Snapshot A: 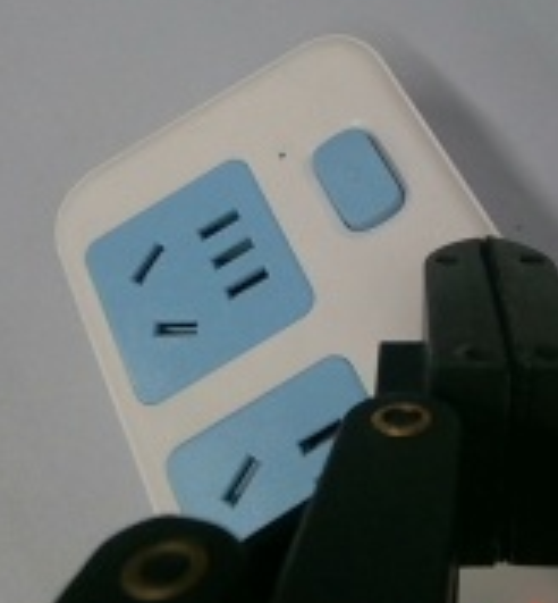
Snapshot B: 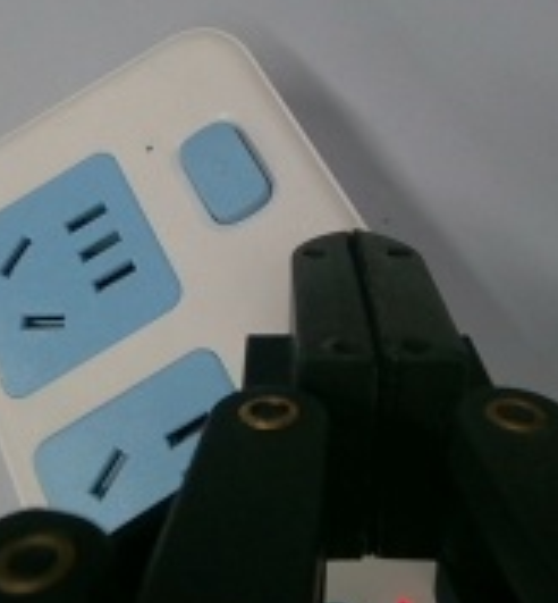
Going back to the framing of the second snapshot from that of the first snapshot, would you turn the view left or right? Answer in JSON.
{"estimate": "right"}
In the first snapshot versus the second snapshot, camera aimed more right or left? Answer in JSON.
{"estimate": "left"}
